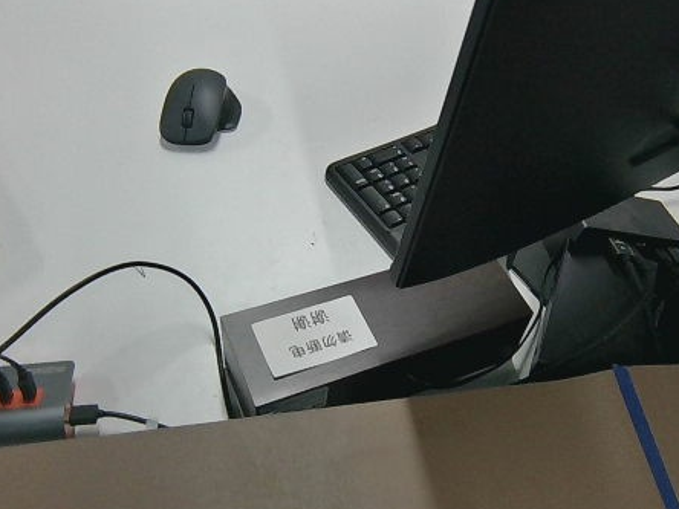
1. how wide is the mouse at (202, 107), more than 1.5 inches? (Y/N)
Y.
